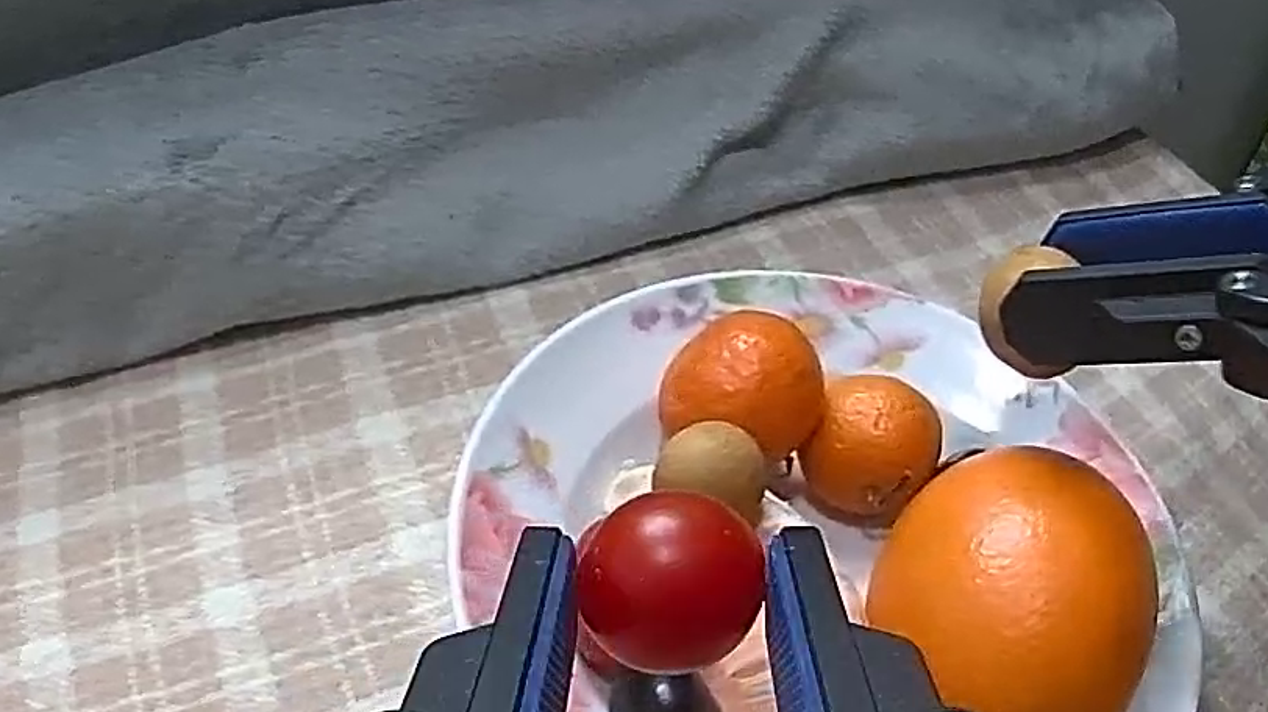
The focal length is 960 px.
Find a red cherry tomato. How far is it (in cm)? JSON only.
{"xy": [669, 570], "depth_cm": 12.2}
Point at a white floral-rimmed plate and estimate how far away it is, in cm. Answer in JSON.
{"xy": [573, 408], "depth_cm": 23.6}
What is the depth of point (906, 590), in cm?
18.2
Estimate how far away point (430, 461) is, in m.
0.249
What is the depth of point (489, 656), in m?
0.094
